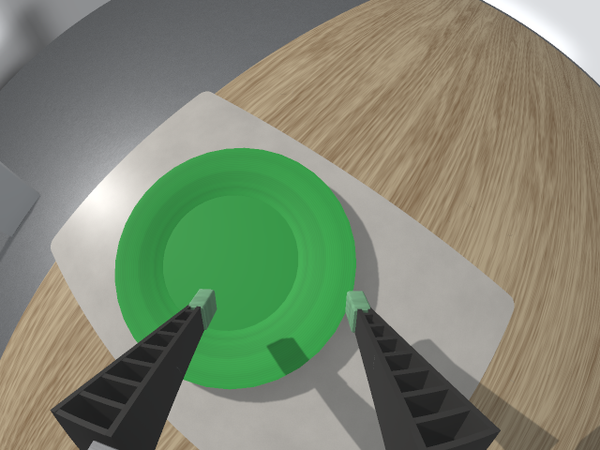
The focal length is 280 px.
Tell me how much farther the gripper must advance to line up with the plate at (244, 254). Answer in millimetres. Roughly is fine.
58
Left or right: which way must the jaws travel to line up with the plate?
left
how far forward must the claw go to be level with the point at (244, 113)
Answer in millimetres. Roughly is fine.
156
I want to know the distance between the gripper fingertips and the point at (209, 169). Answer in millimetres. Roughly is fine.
142
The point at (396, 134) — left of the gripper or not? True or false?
false
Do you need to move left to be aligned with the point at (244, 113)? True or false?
true
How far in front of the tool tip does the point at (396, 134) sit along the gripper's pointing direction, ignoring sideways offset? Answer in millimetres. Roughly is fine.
138
